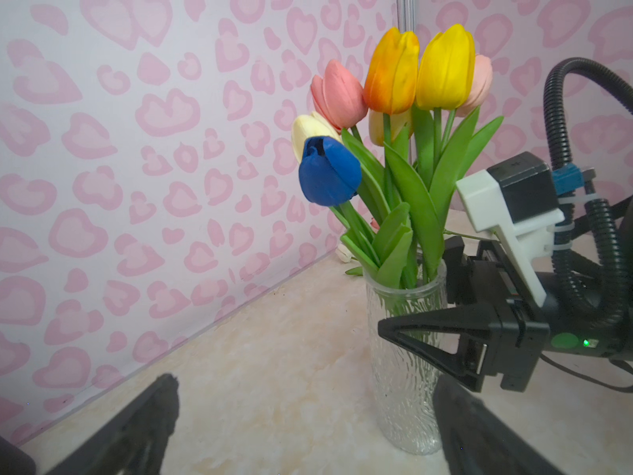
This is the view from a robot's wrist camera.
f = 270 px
### How far ahead of your fingertips is the blue tulip at (329, 167), counting only the way the gripper faces? Answer in cm. Reply in plain English.
Looks like 9.2 cm.

### The yellow tulip at (392, 73), left of the hand or right of it? Reply in plain English.
It's right for the yellow tulip at (392, 73).

### If the hand keeps moving straight where it points, how far until the fingertips are level with the yellow tulip at (392, 73)? Answer in cm. Reply in plain English.
Still 12.2 cm.

### Relative to where the hand is now, is the blue tulip at (329, 167) left or right? Reply in plain English.
right

